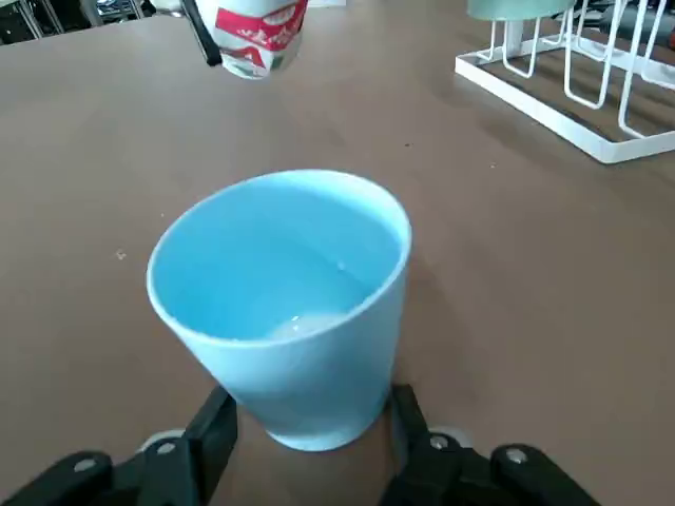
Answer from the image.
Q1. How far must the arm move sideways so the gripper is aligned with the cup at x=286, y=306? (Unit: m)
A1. 0.014 m to the left.

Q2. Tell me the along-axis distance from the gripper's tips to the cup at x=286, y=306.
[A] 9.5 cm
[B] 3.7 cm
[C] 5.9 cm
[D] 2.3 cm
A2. [D] 2.3 cm

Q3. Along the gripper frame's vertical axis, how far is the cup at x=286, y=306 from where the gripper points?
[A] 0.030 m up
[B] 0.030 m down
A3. [A] 0.030 m up

